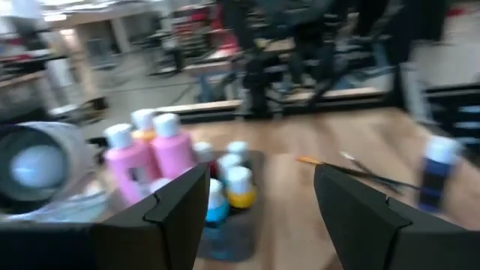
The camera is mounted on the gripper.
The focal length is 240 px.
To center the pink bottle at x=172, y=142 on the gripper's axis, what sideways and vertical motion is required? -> Left by 9.5 cm, then down by 5.2 cm
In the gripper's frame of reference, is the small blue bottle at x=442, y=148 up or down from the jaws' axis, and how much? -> Down by 5.1 cm
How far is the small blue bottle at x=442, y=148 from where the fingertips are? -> 27.5 cm
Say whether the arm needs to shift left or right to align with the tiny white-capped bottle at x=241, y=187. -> Left
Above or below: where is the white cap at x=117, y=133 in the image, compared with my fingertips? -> Above
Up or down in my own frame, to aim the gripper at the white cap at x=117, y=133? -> Down
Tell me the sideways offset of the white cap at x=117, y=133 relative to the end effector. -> Left by 15.4 cm
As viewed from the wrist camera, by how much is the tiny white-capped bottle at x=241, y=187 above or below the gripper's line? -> Down by 9.1 cm
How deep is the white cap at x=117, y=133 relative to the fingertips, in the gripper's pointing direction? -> 16.6 cm
